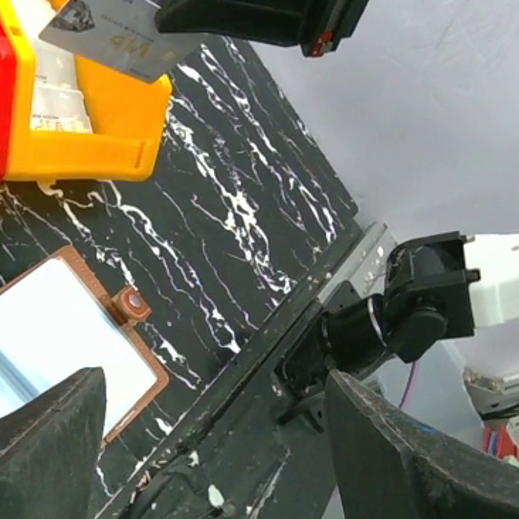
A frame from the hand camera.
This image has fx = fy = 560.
Were the photo reflected across its vertical midline, where would the yellow bin located at x=125, y=107 end up, right or left?
Right

From the point of view of a person staring straight into this camera, is the yellow bin located at x=125, y=107 toward their left or right?
Right

Gripper shoves the whitish credit card located at x=107, y=24 sideways, camera view: which way does it go, right or left?
Left

Which way, right or left, is the wrong direction to pan the camera to centre the whitish credit card located at x=107, y=24?
Right

